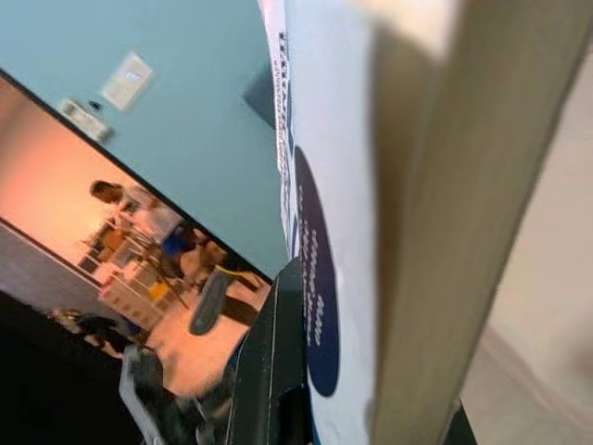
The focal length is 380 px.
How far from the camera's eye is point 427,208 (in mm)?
39

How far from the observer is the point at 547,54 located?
0.116 ft

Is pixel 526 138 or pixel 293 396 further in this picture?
pixel 293 396

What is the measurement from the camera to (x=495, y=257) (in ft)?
0.142

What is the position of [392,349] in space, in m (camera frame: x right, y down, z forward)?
(0.011, 0.016, 0.044)

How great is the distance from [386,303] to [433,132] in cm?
2.0

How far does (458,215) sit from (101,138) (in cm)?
124.3

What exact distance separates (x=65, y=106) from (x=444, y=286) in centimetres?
127.0

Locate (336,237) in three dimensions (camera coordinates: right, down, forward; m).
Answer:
(0.006, 0.003, 0.052)

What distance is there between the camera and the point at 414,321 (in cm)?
4.3

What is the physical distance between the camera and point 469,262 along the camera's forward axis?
0.042 metres

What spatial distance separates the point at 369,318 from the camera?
45 mm

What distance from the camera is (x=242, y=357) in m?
0.069

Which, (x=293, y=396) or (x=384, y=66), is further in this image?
(x=293, y=396)

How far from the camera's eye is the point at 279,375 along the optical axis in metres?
0.065

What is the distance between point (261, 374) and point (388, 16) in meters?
0.058

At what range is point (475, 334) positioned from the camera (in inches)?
1.83

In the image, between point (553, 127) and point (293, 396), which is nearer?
point (553, 127)

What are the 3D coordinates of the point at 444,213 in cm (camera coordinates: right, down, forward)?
(1.6, 0.0, 4.0)
